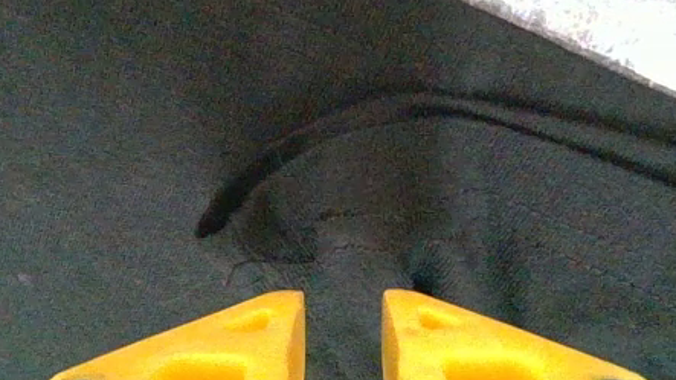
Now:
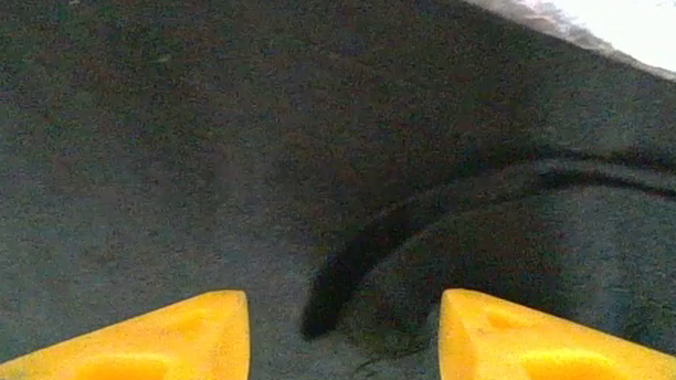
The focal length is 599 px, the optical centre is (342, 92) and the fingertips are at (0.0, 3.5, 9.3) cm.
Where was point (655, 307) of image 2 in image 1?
[518, 239]
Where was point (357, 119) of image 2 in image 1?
[257, 50]
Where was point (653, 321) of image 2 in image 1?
[518, 254]
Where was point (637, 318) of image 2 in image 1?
[504, 252]
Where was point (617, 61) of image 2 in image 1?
[481, 10]
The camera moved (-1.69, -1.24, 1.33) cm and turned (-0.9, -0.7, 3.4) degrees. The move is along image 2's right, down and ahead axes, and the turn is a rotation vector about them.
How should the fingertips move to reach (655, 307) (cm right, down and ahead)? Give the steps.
In image 1: (518, 239)
Lens distortion: small
With the camera's turn undone = (518, 239) rotated by (0.9, 0.7, -3.4) degrees = (533, 219)
Shift in x = 533 - 655 = -122 px
Pixels from centre = 533 - 342 = 191 px
Depth = (focal length * move right - pixels from centre * move ahead) / shift = (599 * (-1.69) - 191 * 1.33) / (-122) = (-1012.31 - 254.03) / (-122) = -1266.34 / (-122) = 10.4 cm
Right of the camera = (x - centre x) * depth / focal length = (655 - 342) * 10.4 / 599 = 5.4 cm
Down from the camera = (y - centre y) * depth / focal length = (307 - 92) * 10.4 / 599 = 3.7 cm
Offset = (right, down, depth) - fingertips = (5.4, 3.7, 10.4) - (0.0, 3.5, 9.3) = (5.4, 0.2, 1.1) cm
Would the fingertips close on that exact spot? no
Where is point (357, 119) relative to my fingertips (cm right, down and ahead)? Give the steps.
In image 1: (257, 50)
Lens distortion: small
With the camera's turn undone = (257, 50) rotated by (0.9, 0.7, -3.4) degrees = (262, 46)
Shift in x = 262 - 357 = -95 px
Pixels from centre = 262 - 342 = -80 px
Depth = (focal length * move right - pixels from centre * move ahead) / shift = (599 * (-1.69) - (-80) * 1.33) / (-95) = (-1012.31 - (-106.4)) / (-95) = -905.91 / (-95) = 9.5 cm
Right of the camera = (x - centre x) * depth / focal length = (357 - 342) * 9.5 / 599 = 0.2 cm
Down from the camera = (y - centre y) * depth / focal length = (119 - 92) * 9.5 / 599 = 0.4 cm
Offset = (right, down, depth) - fingertips = (0.2, 0.4, 9.5) - (0.0, 3.5, 9.3) = (0.2, -3.1, 0.2) cm
Would the fingertips close on that exact spot? no
